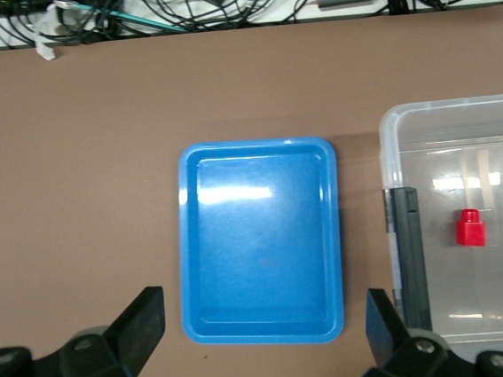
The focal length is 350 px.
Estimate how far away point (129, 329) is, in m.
0.119
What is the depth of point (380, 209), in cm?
58.4
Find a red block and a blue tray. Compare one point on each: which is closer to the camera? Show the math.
Red block: at (470, 232), depth ≈ 52.8 cm
Blue tray: at (259, 218), depth ≈ 59.4 cm
Comparison: 52.8 < 59.4
Answer: red block
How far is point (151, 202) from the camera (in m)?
0.611
